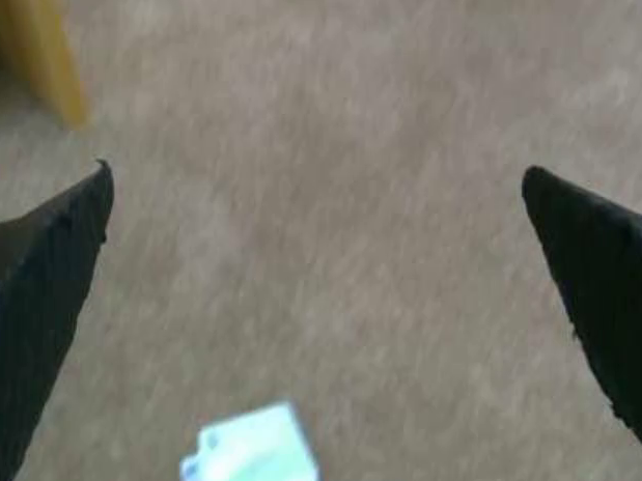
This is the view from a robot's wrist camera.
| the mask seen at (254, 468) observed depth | 33.3 centimetres |
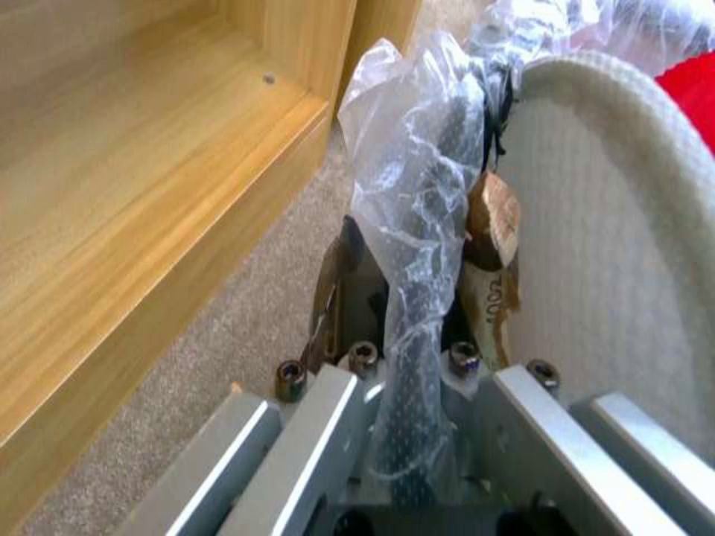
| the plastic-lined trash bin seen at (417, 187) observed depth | 11.4 centimetres |
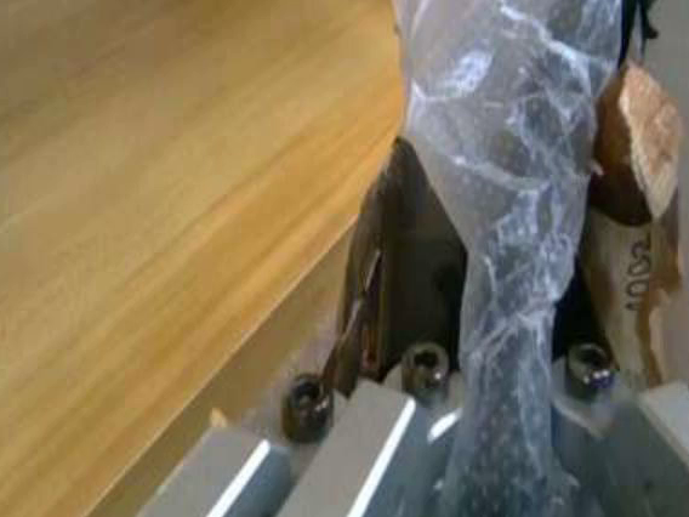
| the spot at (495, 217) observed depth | 10.9 centimetres |
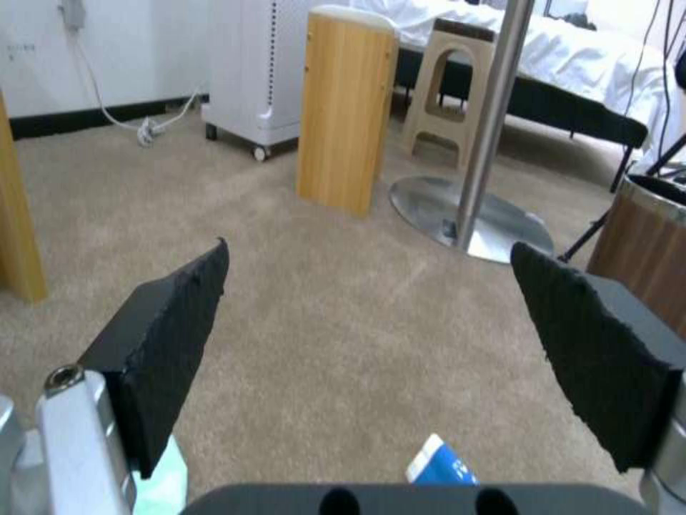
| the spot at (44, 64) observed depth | 109.5 centimetres |
